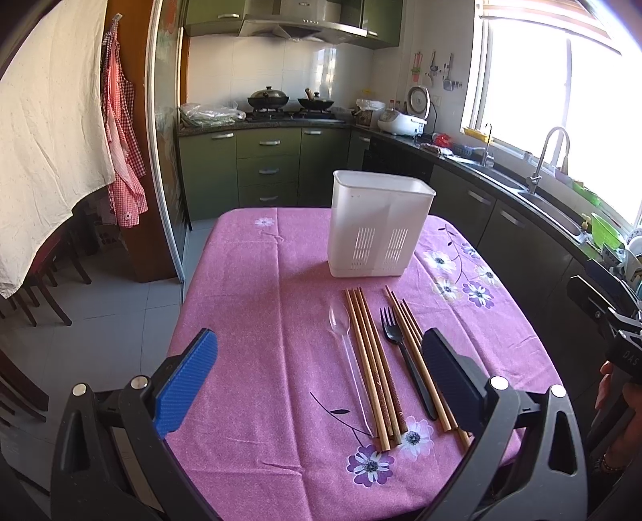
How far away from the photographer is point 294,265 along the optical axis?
415 millimetres

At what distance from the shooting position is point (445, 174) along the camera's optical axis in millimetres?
1027

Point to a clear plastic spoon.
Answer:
(348, 357)

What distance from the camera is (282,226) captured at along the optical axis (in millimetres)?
514

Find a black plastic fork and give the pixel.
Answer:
(405, 357)

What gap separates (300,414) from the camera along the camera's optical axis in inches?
8.75

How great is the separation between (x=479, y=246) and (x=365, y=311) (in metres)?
0.880

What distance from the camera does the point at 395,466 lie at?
177mm

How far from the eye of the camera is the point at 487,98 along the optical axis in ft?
3.796

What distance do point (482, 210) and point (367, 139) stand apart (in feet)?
3.289

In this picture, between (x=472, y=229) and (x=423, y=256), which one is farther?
(x=472, y=229)

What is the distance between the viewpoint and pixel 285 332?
0.307 metres

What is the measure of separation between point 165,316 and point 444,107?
2307 millimetres

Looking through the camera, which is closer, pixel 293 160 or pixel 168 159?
pixel 168 159

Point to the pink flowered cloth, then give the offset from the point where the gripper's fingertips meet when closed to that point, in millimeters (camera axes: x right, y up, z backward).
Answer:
(248, 281), offset (-108, 6, -244)

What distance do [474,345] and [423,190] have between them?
0.248 m

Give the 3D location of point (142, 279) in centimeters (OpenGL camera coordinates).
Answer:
(-110.5, -10.9, -126.3)

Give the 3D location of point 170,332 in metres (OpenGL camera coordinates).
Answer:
(-0.743, -0.349, -1.045)

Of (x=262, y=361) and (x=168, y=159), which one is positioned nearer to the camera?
(x=262, y=361)

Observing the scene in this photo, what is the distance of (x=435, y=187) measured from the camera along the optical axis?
1104 mm
